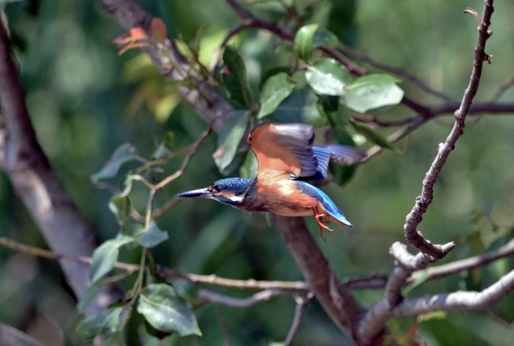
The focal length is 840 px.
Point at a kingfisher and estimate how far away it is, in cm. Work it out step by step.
Pixel: (285, 175)
Edge pixels: (177, 195), (364, 156)
Size in the image = sqrt((364 - 177)**2 + (195 - 156)**2) = 191 px
Actual size ~ 17.0 cm
Depth = focal length * actual size / size in the image = 840 * 17.0 / 191 = 74.8 cm
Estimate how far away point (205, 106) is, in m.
1.11
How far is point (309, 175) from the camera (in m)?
0.77
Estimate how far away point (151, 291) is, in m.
1.01
